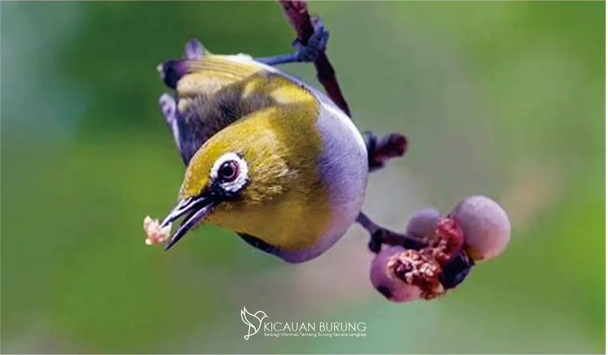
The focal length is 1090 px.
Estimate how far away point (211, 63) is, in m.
0.21
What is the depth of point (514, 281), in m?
0.21
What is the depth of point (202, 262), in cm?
20.8
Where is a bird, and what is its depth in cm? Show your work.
Location: (262, 151)
Edges: (184, 58), (336, 240)
Apparent size = √((336 − 184)² + (240 − 58)²) = 237 px
Physical size ≈ 4.4 cm
Distance from the camera = focal length × physical size / apparent size = 1090 × 4.4 / 237 = 20.2 cm
